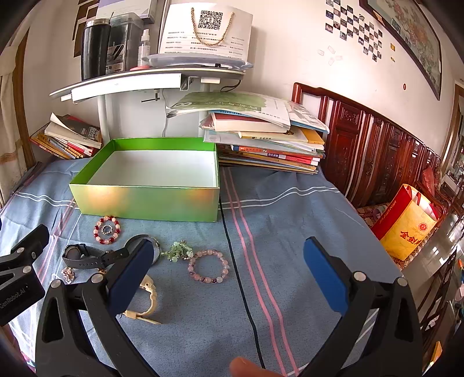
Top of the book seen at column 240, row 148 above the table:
6.5 centimetres
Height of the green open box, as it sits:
7.1 centimetres
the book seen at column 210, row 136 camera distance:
39.9 centimetres
